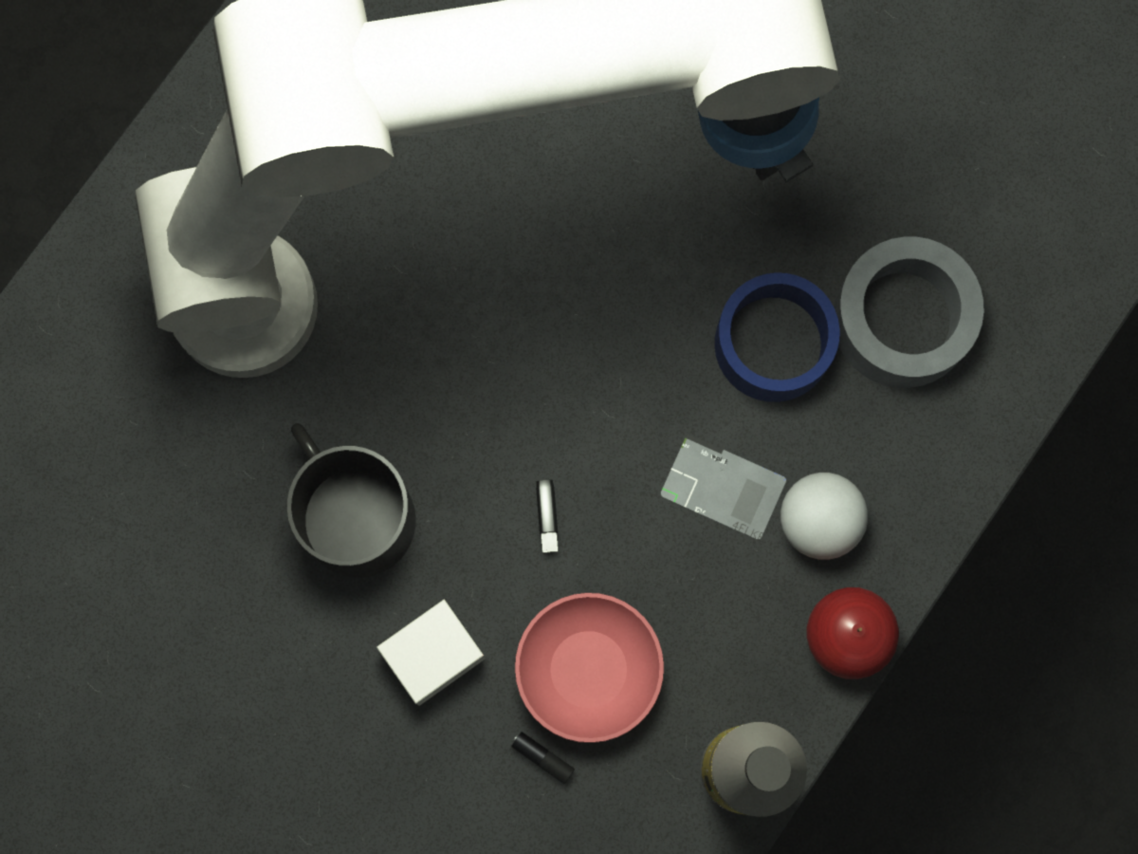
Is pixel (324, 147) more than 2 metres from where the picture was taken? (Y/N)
N.
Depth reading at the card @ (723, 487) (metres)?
Approx. 1.65 metres.
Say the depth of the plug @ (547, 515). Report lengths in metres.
Approx. 1.64 metres.
